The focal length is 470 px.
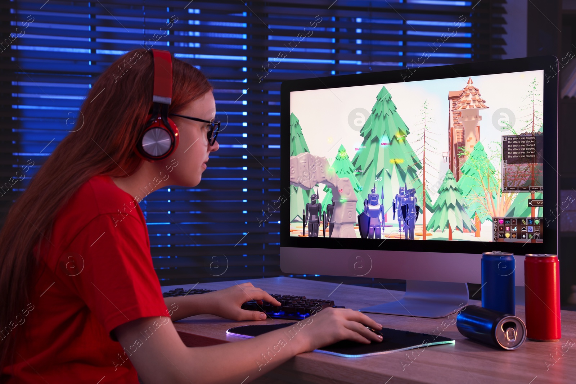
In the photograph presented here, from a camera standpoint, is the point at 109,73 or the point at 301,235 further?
the point at 301,235

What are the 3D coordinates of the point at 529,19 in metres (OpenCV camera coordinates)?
(1.04, -0.75, 2.05)

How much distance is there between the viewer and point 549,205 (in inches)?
39.6

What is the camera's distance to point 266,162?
200 cm

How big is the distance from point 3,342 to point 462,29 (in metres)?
2.08

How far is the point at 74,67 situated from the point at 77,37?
0.38ft

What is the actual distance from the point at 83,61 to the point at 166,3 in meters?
0.40

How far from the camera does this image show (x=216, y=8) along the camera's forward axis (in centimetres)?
196

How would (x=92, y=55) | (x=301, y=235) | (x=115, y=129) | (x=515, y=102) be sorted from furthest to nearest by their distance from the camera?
(x=92, y=55), (x=301, y=235), (x=515, y=102), (x=115, y=129)

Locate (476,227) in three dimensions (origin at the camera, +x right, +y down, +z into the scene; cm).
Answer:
(42, 8, 107)

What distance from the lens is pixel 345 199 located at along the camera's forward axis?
3.99 ft

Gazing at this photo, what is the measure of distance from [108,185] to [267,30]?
1.47 meters

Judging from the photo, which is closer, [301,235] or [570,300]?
[301,235]

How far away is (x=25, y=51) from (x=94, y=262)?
4.99 ft

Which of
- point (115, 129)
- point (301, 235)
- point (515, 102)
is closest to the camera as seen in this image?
point (115, 129)

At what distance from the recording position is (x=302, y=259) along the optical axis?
49.5 inches

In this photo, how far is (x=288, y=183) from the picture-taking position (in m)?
1.30

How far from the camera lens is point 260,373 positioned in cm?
72

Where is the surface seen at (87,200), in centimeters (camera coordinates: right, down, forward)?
(-29, 1, 68)

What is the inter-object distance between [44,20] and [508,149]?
1.71 metres

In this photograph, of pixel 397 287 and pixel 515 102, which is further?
pixel 397 287

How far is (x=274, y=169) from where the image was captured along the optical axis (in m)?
2.00

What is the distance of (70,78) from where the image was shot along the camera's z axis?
1.85 metres
